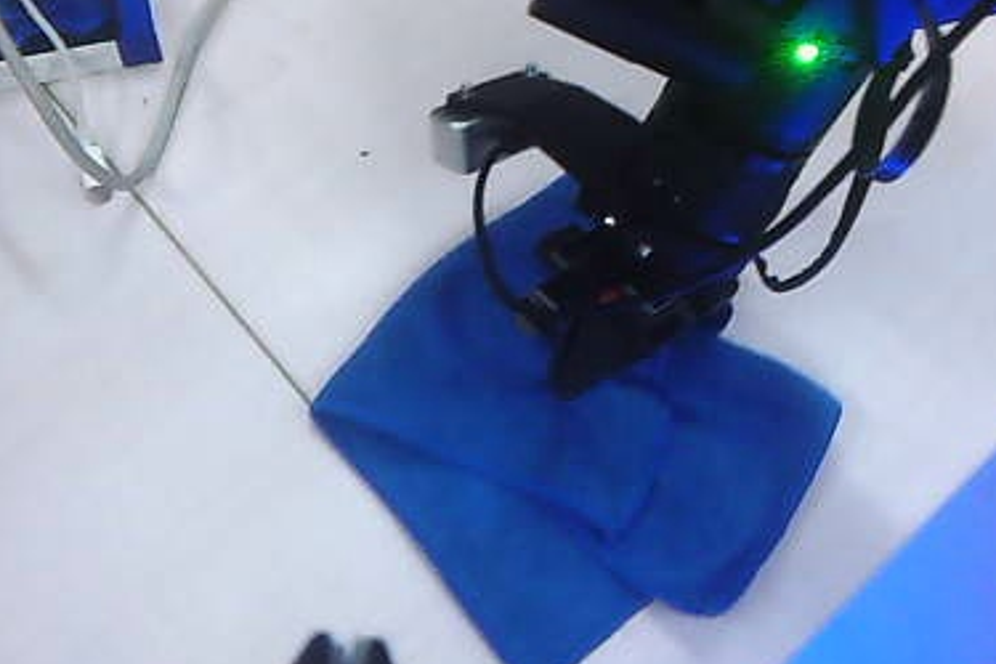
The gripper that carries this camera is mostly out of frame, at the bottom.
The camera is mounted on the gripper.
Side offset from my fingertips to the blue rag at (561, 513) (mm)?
Approximately 46 millimeters to the right.

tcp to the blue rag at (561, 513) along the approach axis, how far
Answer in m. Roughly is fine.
0.30 meters or so.

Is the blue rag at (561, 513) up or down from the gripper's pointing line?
It's down in the gripper's frame.

